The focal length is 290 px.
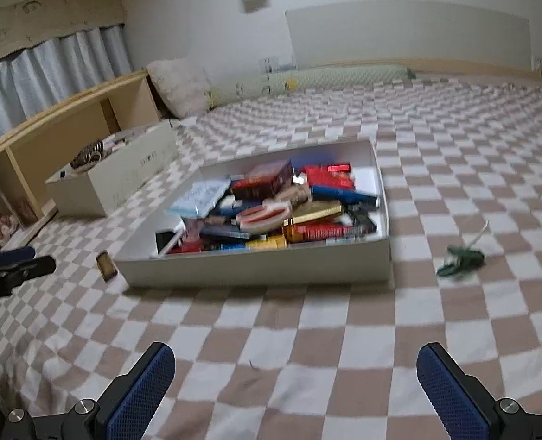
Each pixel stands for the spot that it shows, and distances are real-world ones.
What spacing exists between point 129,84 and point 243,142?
75.9cm

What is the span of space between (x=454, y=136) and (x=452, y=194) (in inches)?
9.62

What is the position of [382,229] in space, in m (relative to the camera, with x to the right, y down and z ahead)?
(0.119, 0.008, 0.292)

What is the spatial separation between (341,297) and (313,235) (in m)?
0.065

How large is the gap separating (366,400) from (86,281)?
0.409m

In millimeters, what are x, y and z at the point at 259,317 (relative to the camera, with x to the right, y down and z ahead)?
(-11, 84, 235)

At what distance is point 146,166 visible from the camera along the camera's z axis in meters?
0.672

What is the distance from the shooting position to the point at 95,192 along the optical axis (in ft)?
1.760

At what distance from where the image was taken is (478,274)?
0.202 metres

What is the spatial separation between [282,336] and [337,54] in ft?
4.188

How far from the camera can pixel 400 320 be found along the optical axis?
19.2 centimetres

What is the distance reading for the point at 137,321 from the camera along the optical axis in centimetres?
27.1

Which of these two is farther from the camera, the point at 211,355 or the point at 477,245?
the point at 477,245

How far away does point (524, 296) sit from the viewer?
0.534ft

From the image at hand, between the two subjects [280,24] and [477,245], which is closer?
[477,245]

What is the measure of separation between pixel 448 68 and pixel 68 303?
4.936 ft

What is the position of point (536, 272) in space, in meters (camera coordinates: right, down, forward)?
(0.245, 0.037, 0.176)

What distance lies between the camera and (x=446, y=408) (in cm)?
6.6

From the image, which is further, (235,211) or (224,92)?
(224,92)

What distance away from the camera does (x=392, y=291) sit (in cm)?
22.0

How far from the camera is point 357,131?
570mm

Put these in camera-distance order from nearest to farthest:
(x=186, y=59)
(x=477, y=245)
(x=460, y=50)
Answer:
1. (x=477, y=245)
2. (x=460, y=50)
3. (x=186, y=59)

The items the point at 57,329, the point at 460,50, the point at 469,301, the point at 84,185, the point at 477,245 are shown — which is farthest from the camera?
the point at 460,50
